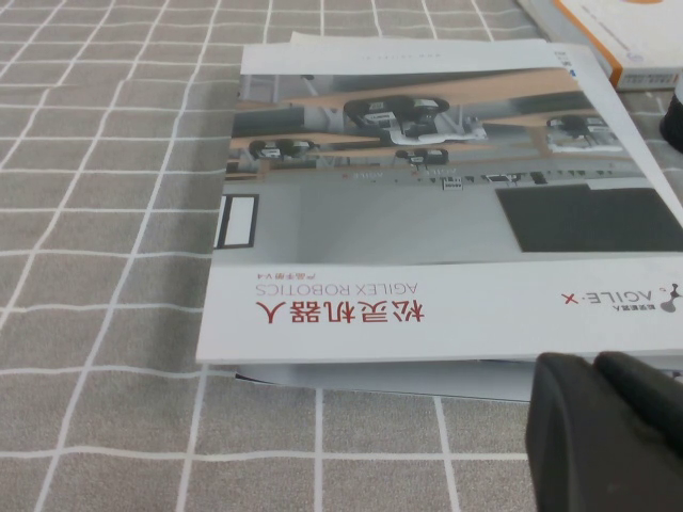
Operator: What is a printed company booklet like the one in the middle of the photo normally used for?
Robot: It is used to tell people about a company's products.
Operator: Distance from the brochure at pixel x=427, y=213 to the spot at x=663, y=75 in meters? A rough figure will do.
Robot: Estimated: 0.25 metres.
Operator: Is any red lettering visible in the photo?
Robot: Yes, it is
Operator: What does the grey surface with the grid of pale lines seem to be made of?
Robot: Woven fabric
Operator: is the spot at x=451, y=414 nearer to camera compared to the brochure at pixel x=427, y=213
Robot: yes
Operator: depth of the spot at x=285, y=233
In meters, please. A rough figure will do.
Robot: 0.30 metres or so.
